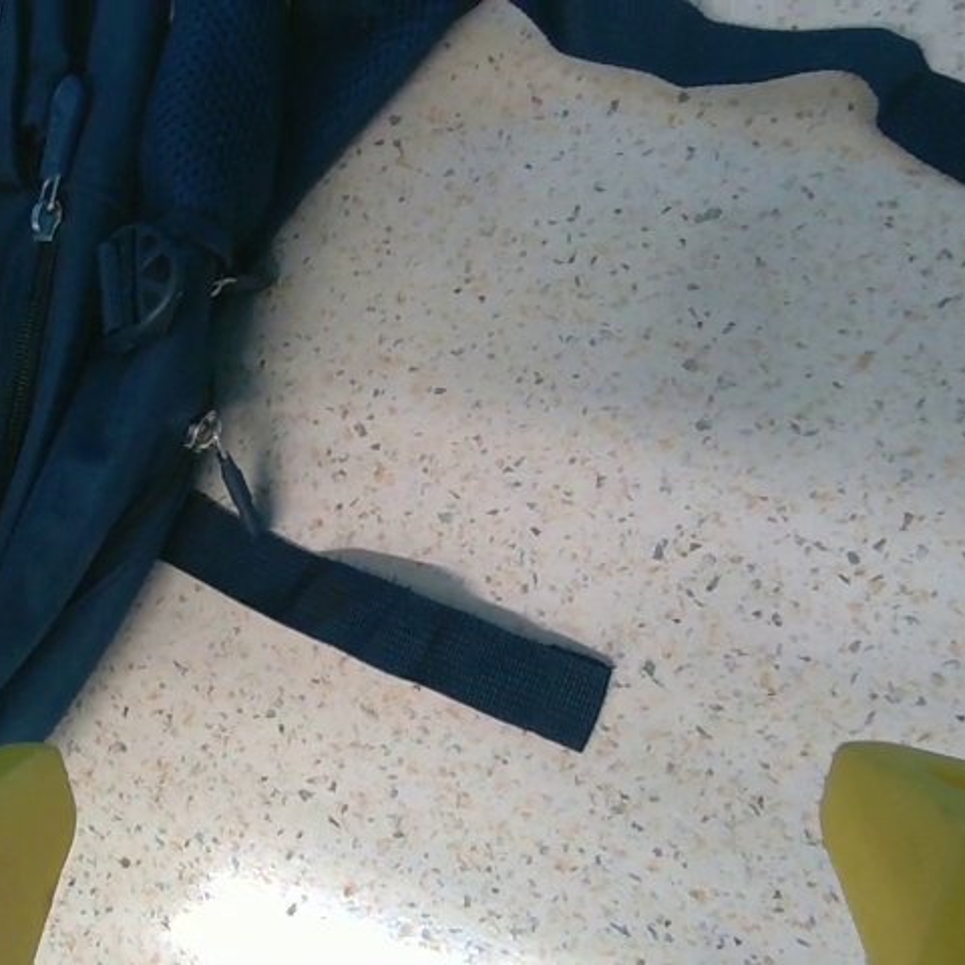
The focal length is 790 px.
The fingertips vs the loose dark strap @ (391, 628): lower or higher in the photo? lower
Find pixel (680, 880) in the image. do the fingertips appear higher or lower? higher
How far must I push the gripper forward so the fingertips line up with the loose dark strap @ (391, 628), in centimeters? approx. 12.2cm
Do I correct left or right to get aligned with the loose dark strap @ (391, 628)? left
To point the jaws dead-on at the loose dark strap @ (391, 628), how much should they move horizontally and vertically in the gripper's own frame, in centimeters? 1.4cm left and 6.9cm down
